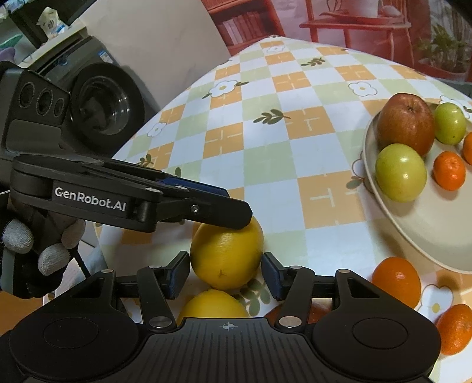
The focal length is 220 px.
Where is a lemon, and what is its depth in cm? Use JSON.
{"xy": [225, 257], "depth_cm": 12.6}
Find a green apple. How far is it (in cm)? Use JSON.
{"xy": [400, 169], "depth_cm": 12.4}
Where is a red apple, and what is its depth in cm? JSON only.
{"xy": [405, 121], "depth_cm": 12.8}
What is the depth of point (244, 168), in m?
0.241
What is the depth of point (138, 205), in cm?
9.1
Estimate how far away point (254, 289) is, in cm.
17.1
